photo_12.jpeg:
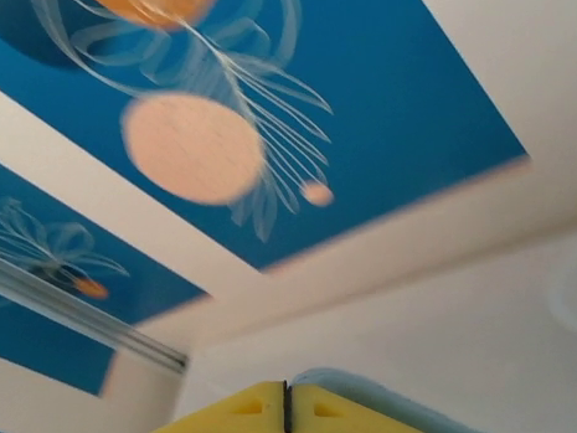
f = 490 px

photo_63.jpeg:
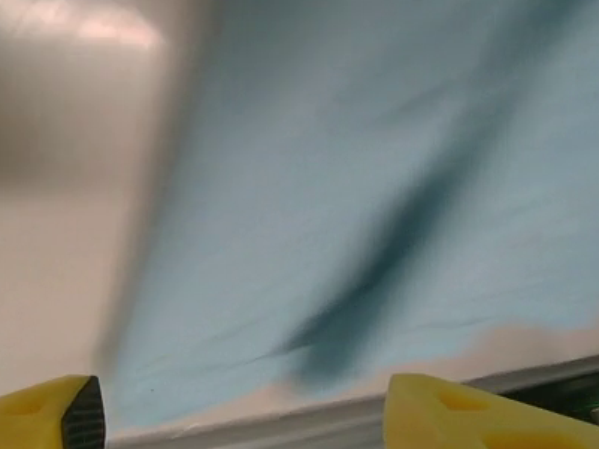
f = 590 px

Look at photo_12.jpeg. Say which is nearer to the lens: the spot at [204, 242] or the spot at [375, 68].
the spot at [375, 68]
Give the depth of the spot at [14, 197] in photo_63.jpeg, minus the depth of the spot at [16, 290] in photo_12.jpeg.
-30.2 inches
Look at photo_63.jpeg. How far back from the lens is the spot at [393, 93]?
4.8 inches
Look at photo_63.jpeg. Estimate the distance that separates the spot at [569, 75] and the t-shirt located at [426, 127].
1.5 inches
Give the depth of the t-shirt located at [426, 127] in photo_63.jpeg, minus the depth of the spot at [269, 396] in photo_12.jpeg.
2.1 inches
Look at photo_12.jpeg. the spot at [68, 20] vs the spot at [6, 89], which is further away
the spot at [6, 89]
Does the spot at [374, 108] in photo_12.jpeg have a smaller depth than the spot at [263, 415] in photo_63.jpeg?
no
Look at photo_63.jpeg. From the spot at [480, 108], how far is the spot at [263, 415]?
6.2 inches
